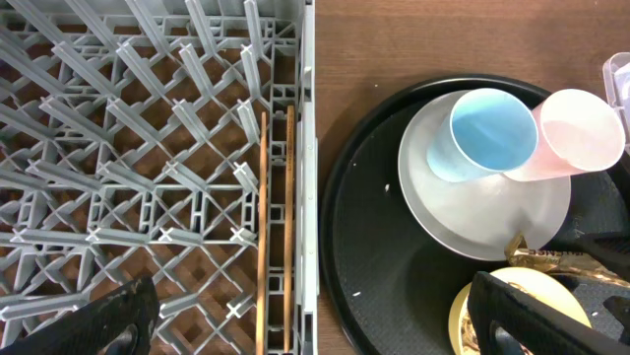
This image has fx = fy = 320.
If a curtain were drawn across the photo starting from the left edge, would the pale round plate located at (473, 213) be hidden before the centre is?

No.

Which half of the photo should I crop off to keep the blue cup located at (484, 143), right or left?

Left.

